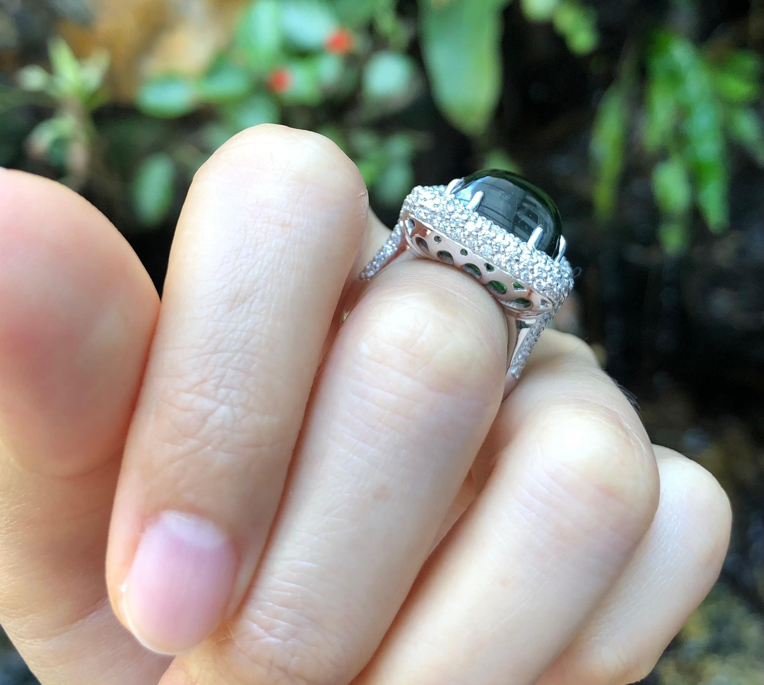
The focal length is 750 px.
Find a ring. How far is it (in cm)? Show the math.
Position in the image: (490, 247)
Edge pixels: (415, 187), (561, 302)
Size in pixels = √((561 - 415)² + (302 - 187)²) = 186 px
Real size ≈ 1.9 cm
Distance = focal length · real size / size in pixels = 750 · 1.9 / 186 = 7.7 cm
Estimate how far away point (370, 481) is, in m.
0.067
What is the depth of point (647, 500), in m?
0.074
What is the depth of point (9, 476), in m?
0.070
